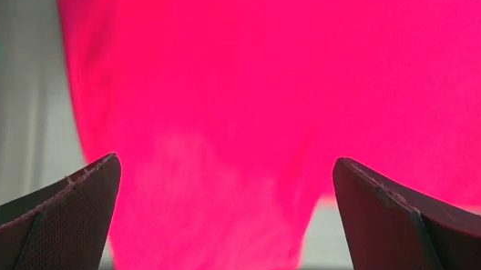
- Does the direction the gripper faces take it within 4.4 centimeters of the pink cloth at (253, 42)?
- no
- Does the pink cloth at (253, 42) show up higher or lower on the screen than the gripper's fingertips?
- higher
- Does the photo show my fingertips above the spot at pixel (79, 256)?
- yes
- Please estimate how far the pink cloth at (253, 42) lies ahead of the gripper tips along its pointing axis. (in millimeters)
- 158 millimeters
